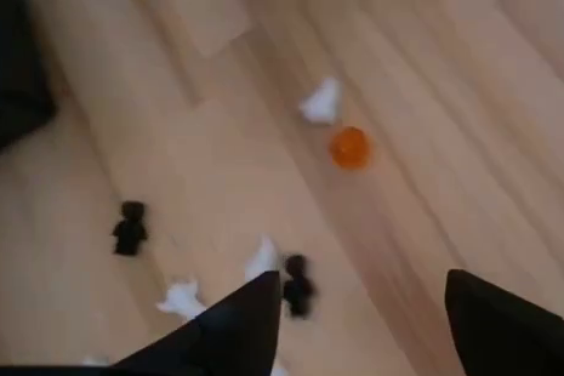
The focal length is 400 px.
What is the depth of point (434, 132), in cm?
21.9
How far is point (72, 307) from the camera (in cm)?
25.9
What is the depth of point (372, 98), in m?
0.23
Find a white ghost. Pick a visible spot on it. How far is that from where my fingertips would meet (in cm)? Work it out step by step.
Where the fingertips would meet: pixel (362, 286), depth ≈ 10.9 cm
White ghost: pixel (318, 108), depth ≈ 22.8 cm
Ahead = object depth − fingertip depth = 22.8 − 10.9 = 11.9 cm
Right of the fingertips ≈ -1.4 cm
Down from the fingertips ≈ -8.2 cm
Straight-line distance = √(ahead² + right² + down²) = √(11.9² + (-1.4)² + (-8.2)²) = 14.5 cm
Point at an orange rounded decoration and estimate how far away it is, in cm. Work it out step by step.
Pixel: (351, 149)
Edges: (349, 126), (349, 169)
Size in the image = 169 − 126 = 43 px
Real size ≈ 2.4 cm
Depth = focal length × real size / size in the image = 400 × 2.4 / 43 = 22.3 cm
